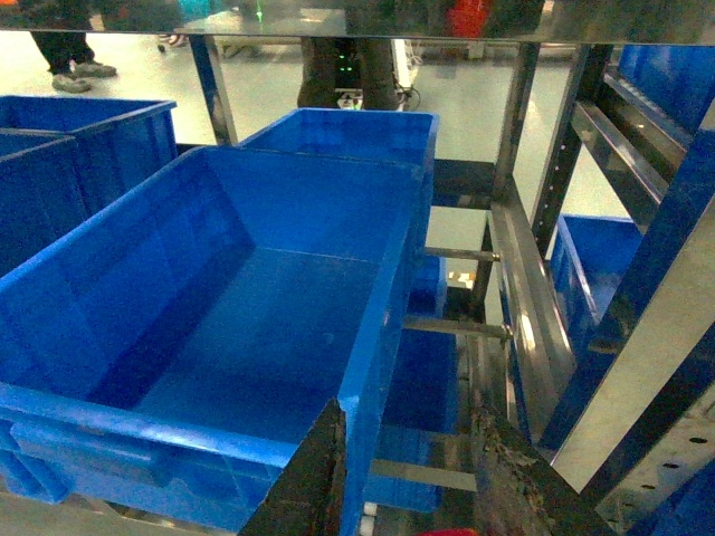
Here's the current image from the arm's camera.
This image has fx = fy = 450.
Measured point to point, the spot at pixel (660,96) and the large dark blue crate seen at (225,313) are 73.7 centimeters apart.
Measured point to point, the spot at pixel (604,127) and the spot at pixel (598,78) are 16.9 centimeters apart.
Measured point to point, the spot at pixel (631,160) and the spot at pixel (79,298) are 67.0 centimeters apart.
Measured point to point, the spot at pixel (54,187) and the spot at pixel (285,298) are 46.6 centimeters apart.
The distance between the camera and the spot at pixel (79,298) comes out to 44.9 centimeters.
